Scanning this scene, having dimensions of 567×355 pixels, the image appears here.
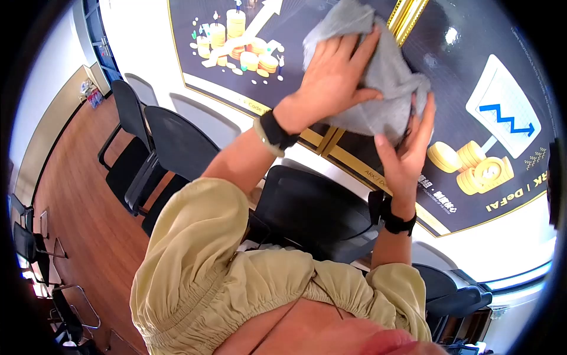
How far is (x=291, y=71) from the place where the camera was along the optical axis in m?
0.288

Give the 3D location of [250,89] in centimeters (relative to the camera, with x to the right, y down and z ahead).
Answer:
(-7.8, -21.9, 37.7)

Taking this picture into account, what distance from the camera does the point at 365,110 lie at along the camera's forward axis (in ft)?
0.824

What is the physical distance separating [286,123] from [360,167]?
258mm

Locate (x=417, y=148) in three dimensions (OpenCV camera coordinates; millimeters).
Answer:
(171, -45, 184)

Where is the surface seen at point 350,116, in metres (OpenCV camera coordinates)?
(0.111, -0.113, 0.277)

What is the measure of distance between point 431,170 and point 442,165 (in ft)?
0.110

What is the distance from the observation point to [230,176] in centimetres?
26.8

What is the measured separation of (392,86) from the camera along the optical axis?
6.90 inches

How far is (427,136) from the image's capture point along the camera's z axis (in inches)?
6.84

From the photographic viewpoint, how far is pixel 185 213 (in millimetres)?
227

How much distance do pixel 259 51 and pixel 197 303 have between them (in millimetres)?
394

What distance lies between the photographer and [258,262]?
22.6cm

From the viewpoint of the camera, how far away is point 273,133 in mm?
243

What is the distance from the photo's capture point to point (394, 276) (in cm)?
25.0
